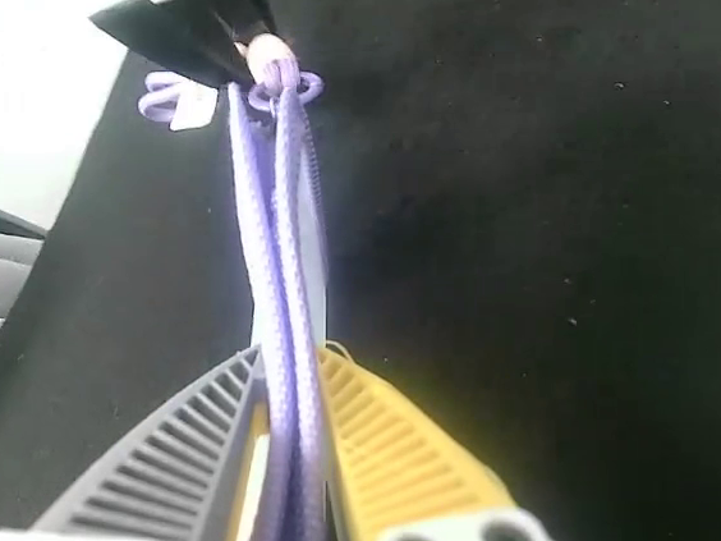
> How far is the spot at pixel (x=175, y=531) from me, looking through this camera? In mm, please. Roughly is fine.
79
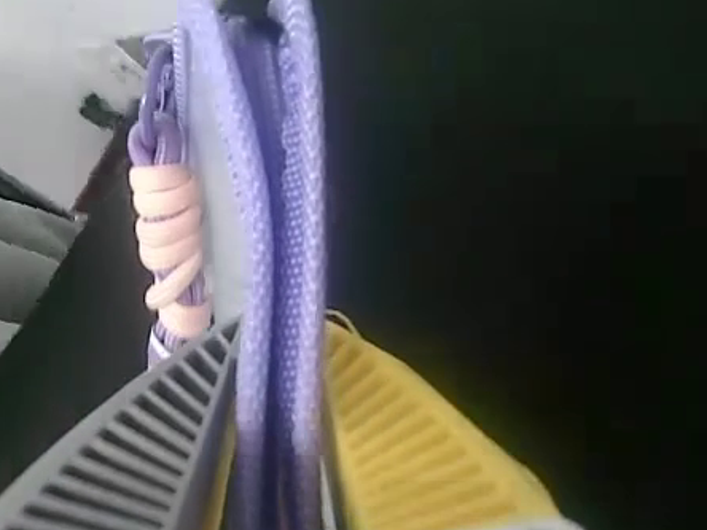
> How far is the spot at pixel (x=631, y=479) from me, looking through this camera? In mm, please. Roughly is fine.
243
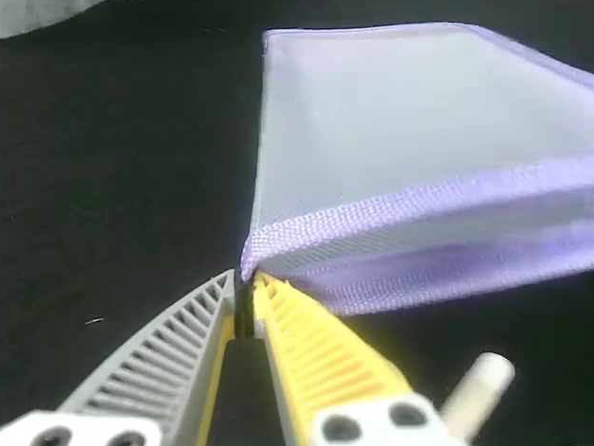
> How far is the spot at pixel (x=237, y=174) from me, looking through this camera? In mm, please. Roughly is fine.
246
